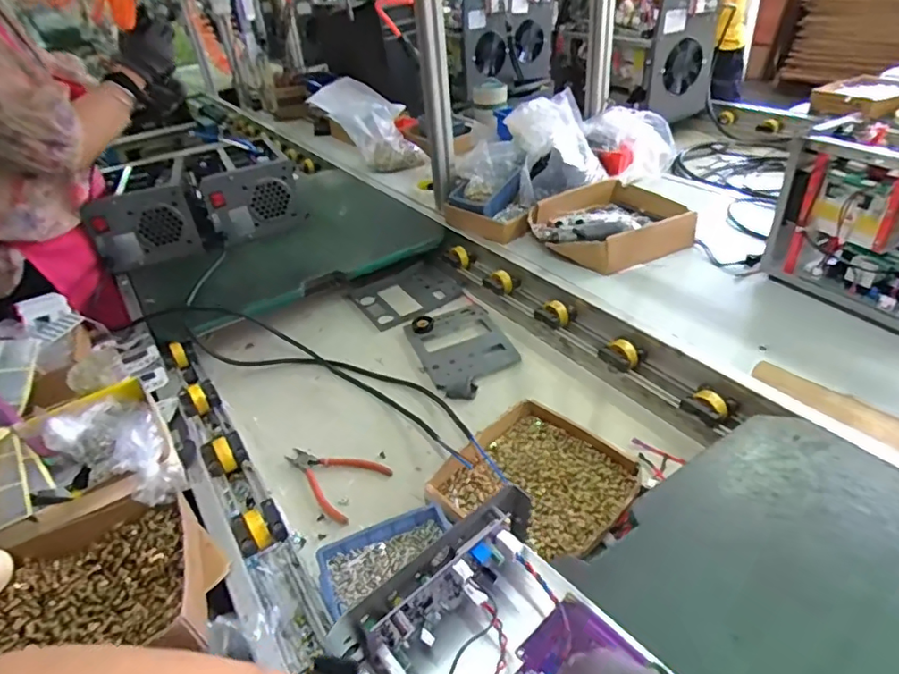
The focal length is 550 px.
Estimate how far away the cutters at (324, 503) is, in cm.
75.2
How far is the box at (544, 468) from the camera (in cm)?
68.9
